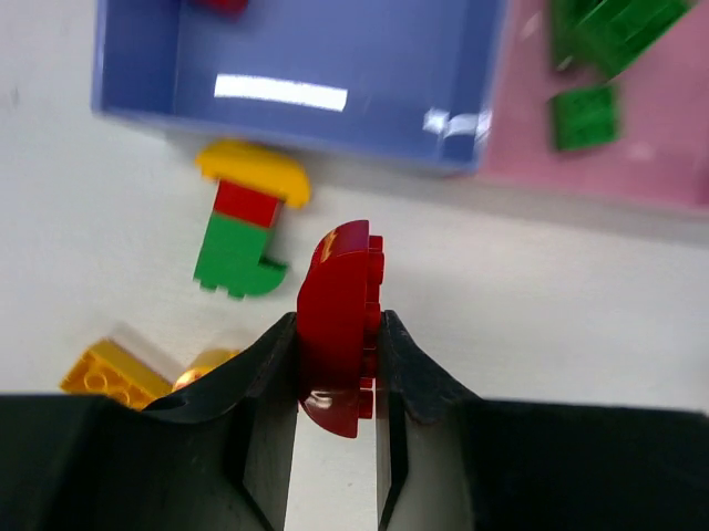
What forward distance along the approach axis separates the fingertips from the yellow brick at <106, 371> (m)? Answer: That'd be 0.029m.
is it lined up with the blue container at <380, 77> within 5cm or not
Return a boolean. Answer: True
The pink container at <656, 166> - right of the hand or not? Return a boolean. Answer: True
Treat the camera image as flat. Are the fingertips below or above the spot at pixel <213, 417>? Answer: In the camera image, the fingertips are above the spot at pixel <213, 417>.
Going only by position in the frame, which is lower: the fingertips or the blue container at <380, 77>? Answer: The fingertips are lower in the frame.
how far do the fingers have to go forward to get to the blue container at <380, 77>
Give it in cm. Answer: Something like 15.1cm.
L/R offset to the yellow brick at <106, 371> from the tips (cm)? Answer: For the yellow brick at <106, 371>: 13.4cm to the left.
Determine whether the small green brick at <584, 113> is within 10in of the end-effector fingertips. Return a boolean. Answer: True
